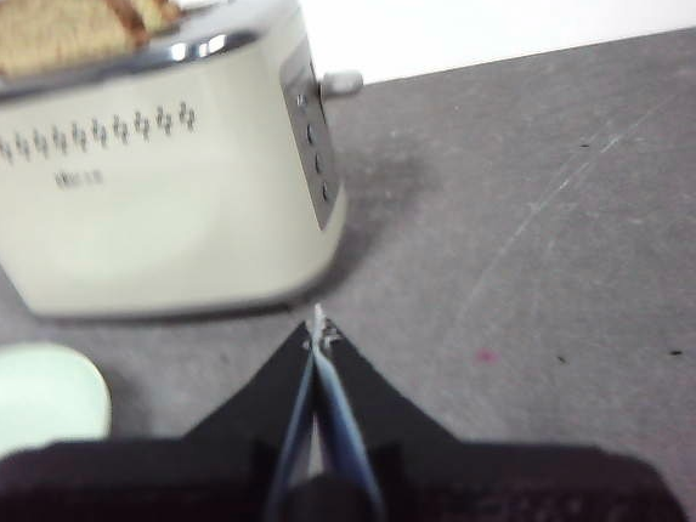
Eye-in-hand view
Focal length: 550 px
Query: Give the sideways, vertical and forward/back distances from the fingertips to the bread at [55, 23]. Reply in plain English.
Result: In the end effector's own frame, reaching the bread at [55, 23] takes a move of 14.9cm to the left, 6.8cm up and 22.2cm forward.
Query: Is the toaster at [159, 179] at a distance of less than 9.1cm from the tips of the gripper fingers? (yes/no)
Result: no
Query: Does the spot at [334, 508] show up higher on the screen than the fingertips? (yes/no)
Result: No.
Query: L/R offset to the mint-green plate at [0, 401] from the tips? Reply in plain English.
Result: Lining my fingers up with the mint-green plate at [0, 401] takes a sideways move of 20.1cm to the left.
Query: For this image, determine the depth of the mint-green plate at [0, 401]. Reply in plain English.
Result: Along the camera's viewing axis, the mint-green plate at [0, 401] is 35.1cm out.
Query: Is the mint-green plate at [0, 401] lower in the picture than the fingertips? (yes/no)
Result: Yes.
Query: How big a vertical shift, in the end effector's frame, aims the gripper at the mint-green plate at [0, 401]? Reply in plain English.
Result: In the end effector frame, the vertical misalignment between the approach axis and the mint-green plate at [0, 401] is 15.7cm down.
